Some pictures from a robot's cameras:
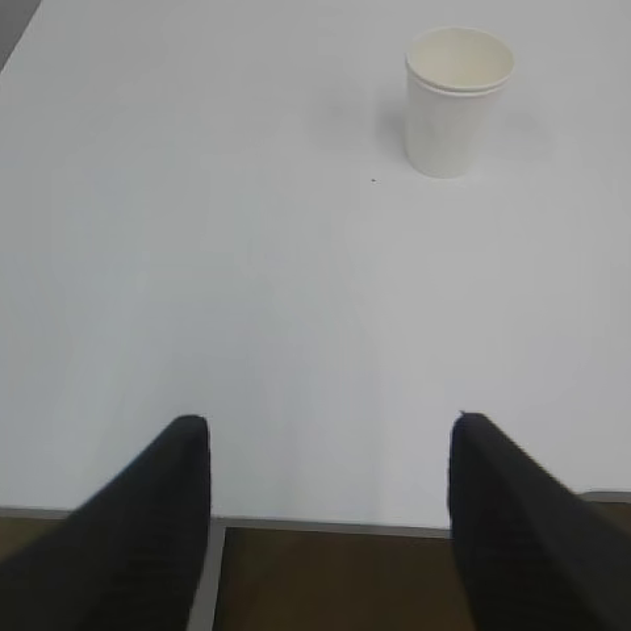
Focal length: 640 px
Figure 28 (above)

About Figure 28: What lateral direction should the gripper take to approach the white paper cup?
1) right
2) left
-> 1
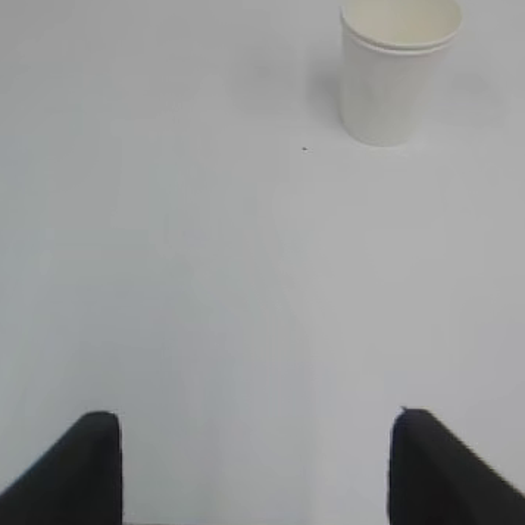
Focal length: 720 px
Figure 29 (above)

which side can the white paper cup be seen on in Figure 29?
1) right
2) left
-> 1
